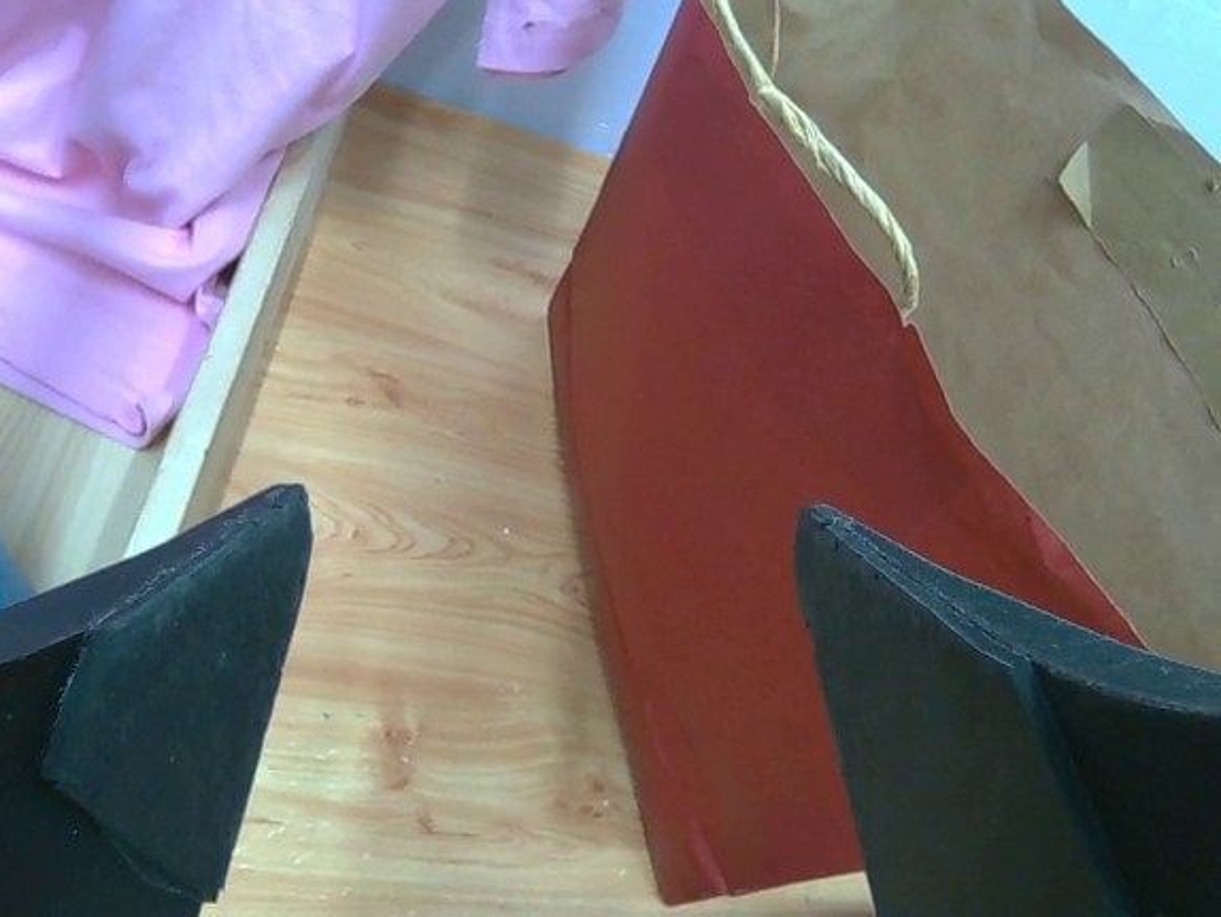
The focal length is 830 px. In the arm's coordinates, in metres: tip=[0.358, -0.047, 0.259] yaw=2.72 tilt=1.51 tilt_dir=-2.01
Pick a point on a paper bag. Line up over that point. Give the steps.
Paper bag: at (1024, 432)
Going straight down, the gripper lands at: (355, 790)
Gap right in the picture ≈ 0.240 m
Gap up in the picture ≈ 0.134 m
Picture right, in the arm's axes = (cos(yaw), sin(yaw)) = (cos(2.72), sin(2.72)) = (-0.912, 0.409)
Picture up, in the arm's axes = (-sin(yaw), cos(yaw)) = (-0.409, -0.912)
Move = gap right × picture right + gap up × picture up = 0.240 × (-0.912, 0.409) + 0.134 × (-0.409, -0.912) = (-0.274, -0.024) m
New position = tip + move = (0.358, -0.047) + (-0.274, -0.024) = (0.084, -0.071) m
Distance to move = √((-0.274)² + (-0.024)²) = 0.275 m
Already lined up (within 0.02 m)? 0.275 ≥ 0.02, so no
